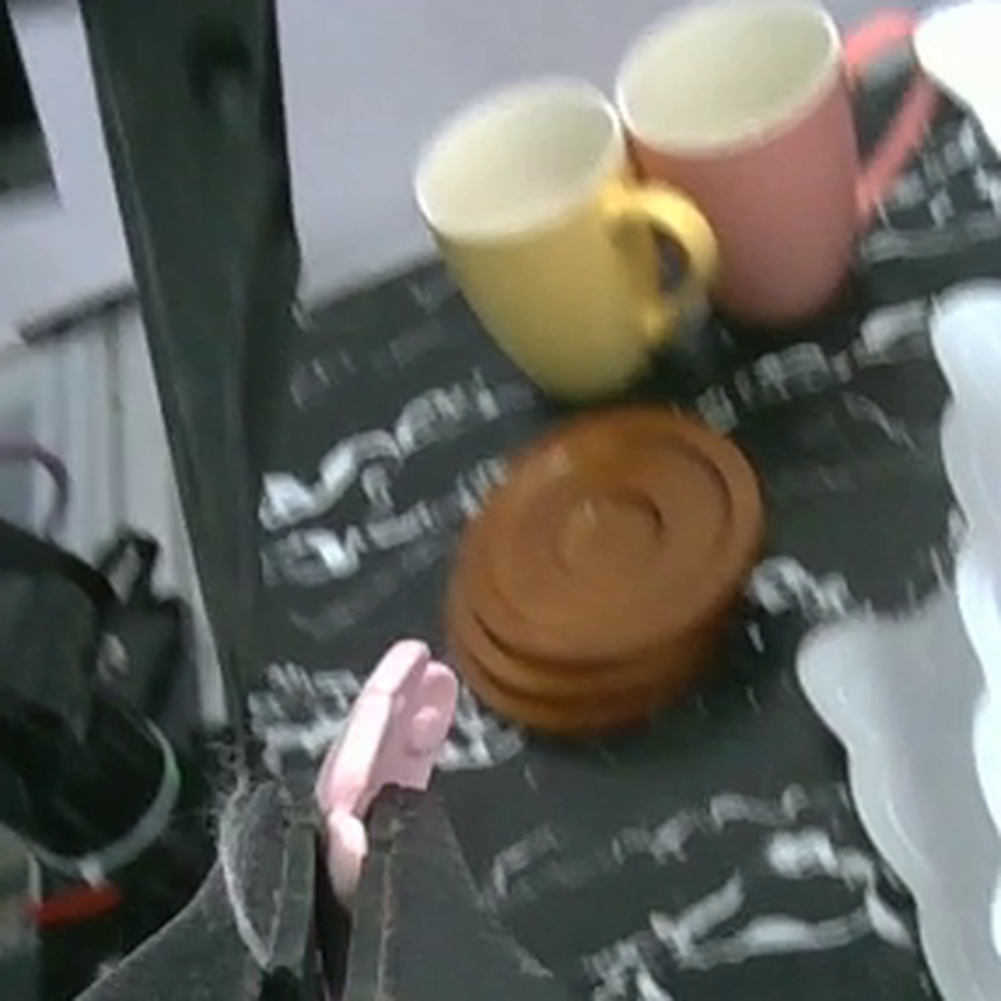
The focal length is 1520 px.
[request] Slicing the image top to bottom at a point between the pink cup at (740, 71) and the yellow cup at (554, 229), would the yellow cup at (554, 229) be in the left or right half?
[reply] left
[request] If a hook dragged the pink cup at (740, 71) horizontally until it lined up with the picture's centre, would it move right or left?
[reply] left
